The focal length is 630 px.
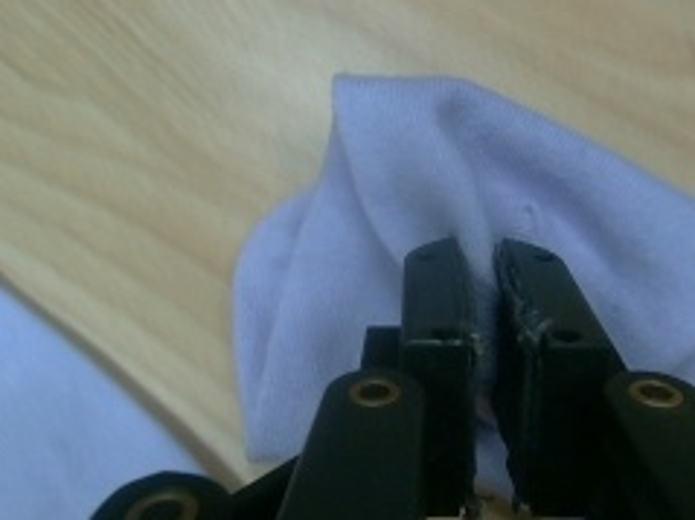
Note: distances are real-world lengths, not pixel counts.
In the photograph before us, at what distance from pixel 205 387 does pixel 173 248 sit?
0.03 metres

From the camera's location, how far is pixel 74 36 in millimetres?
152

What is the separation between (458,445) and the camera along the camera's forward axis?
0.242ft

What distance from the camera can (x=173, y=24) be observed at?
5.96 inches

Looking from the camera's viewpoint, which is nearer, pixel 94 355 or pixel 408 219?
pixel 408 219

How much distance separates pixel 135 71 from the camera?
0.15 m

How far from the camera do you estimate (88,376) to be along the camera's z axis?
125 mm

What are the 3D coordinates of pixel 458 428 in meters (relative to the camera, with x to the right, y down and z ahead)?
(0.013, 0.020, 0.074)

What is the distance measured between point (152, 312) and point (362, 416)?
0.08 m

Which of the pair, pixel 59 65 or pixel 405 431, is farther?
pixel 59 65

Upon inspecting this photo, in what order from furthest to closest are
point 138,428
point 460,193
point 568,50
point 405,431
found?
point 568,50
point 138,428
point 460,193
point 405,431

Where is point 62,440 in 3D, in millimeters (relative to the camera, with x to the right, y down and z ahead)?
(-51, 33, 121)

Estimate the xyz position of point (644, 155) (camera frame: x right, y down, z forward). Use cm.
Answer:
(6.6, -2.3, 13.4)

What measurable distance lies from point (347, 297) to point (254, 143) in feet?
0.18

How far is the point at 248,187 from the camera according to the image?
0.451 feet

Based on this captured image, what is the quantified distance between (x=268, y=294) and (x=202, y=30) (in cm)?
6.8

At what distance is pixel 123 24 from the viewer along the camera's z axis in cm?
15.2

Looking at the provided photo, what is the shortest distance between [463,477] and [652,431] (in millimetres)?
23

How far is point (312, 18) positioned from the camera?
15.0 centimetres

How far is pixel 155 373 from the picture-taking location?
12.7 cm

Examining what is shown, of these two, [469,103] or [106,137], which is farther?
[106,137]

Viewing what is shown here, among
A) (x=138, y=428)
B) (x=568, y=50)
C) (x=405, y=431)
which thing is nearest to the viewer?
(x=405, y=431)

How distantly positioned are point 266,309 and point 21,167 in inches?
2.56
